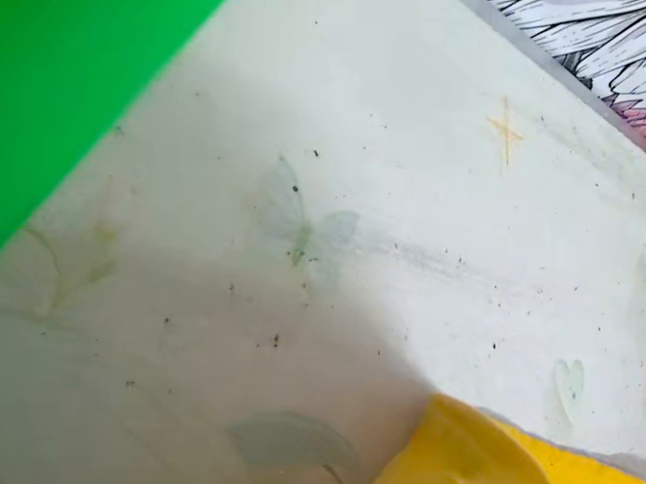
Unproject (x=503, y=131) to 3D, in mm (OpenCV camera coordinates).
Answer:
(94, -54, 306)

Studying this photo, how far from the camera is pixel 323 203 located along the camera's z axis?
22.3 cm

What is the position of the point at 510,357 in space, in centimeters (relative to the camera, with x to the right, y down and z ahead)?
(9.1, 5.1, 28.9)

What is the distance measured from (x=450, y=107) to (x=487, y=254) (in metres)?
0.067

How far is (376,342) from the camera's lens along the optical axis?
0.232m

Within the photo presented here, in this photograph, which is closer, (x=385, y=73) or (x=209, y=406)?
(x=209, y=406)

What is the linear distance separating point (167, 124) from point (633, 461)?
342 millimetres

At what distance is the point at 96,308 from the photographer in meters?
0.170

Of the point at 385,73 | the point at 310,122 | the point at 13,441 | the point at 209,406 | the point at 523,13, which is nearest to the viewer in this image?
the point at 13,441

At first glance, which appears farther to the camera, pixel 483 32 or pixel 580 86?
pixel 580 86

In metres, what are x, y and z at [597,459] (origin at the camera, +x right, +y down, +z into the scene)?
(0.158, 0.116, 0.337)

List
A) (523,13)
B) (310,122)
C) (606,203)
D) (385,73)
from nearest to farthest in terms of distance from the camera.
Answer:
(310,122) < (385,73) < (523,13) < (606,203)

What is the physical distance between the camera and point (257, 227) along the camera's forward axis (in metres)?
0.204

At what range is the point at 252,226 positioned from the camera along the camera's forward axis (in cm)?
20.2

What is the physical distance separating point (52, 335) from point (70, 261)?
0.017m

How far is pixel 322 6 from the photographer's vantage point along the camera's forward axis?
0.758 ft

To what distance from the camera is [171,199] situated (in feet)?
0.609

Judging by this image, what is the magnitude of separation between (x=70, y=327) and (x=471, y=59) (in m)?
0.210

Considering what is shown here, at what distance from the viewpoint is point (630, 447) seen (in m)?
0.370

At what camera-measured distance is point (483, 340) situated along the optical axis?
0.277m

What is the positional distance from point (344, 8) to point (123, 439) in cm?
15.7

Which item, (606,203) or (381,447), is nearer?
(381,447)

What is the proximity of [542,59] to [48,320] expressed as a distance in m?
0.318
